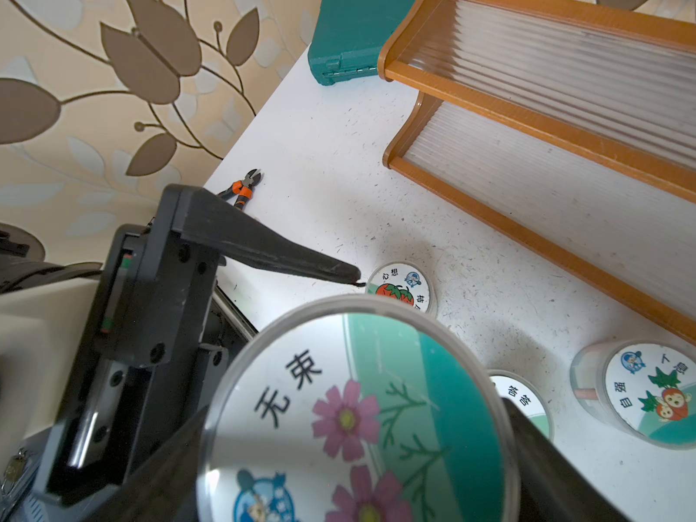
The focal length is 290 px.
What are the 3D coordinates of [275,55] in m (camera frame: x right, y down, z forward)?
(-0.165, -0.437, 0.657)

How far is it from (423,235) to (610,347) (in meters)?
0.245

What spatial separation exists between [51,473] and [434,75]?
403 millimetres

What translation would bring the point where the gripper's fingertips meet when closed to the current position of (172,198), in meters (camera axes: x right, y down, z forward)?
(-0.071, -0.072, 0.019)

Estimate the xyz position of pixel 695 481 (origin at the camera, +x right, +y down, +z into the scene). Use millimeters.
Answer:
(344, 204, 288)

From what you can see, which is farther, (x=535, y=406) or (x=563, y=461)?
(x=535, y=406)

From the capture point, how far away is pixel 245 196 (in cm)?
57.1

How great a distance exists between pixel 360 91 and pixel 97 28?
422 mm

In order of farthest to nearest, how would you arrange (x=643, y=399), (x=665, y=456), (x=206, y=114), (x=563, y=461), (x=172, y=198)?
(x=206, y=114) > (x=665, y=456) > (x=643, y=399) > (x=172, y=198) > (x=563, y=461)

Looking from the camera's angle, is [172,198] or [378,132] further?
[378,132]

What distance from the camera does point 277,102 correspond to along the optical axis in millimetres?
628

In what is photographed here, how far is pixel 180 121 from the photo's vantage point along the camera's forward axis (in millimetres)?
586

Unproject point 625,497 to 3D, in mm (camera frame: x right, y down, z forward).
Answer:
(287, 228, 302)

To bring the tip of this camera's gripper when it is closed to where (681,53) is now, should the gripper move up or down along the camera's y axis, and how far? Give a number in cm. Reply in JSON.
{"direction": "up", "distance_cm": 22.0}

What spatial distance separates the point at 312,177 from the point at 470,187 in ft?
0.909

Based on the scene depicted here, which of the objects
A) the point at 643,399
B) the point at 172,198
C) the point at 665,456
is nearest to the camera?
the point at 172,198

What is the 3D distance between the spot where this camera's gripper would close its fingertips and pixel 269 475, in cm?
3.2

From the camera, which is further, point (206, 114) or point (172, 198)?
point (206, 114)

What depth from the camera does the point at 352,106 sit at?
0.556m

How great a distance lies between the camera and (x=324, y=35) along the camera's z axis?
1.819 feet

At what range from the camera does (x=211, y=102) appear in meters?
0.609

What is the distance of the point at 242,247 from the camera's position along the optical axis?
0.126 m

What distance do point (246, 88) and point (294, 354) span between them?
0.720 metres

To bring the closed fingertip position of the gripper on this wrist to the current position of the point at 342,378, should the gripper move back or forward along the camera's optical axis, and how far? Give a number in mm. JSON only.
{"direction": "back", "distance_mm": 19}

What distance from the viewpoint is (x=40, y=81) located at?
0.425m

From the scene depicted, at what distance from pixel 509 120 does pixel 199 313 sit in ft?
1.040

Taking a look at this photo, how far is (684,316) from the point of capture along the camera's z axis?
0.315 m
